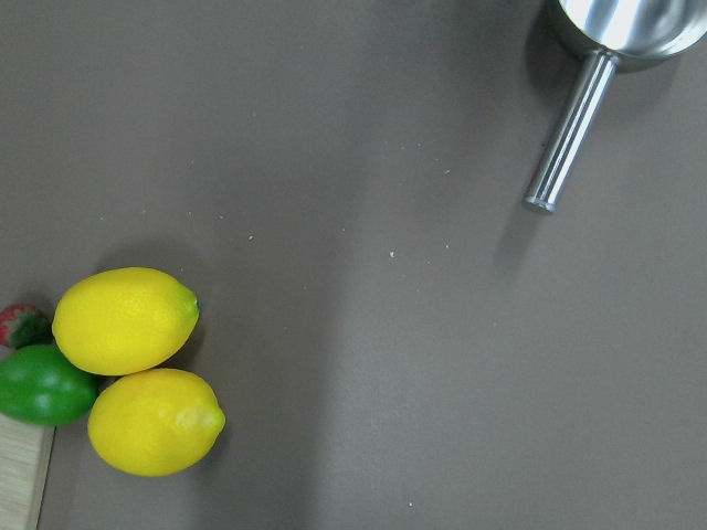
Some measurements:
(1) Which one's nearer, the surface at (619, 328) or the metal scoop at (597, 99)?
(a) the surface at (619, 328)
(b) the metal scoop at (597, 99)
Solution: b
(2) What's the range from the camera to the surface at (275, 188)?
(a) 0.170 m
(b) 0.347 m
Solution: b
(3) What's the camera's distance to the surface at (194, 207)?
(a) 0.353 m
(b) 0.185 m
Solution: a
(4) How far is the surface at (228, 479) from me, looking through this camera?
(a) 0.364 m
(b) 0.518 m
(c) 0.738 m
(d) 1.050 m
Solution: a
